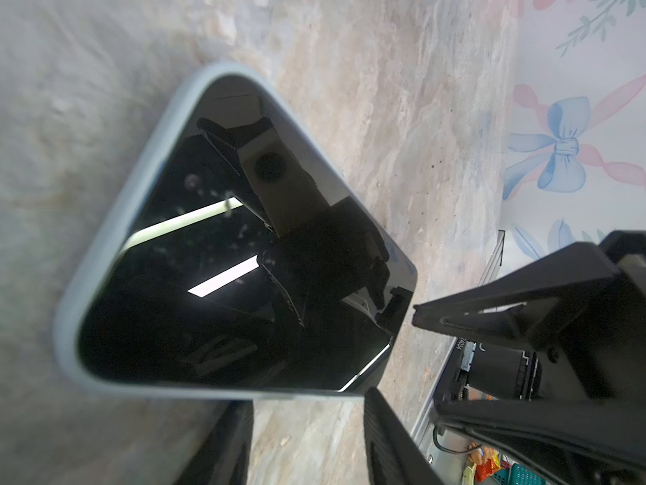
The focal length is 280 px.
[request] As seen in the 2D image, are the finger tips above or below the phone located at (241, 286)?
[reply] Below
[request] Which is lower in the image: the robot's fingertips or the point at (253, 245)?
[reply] The robot's fingertips
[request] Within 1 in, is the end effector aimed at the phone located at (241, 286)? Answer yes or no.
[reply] No
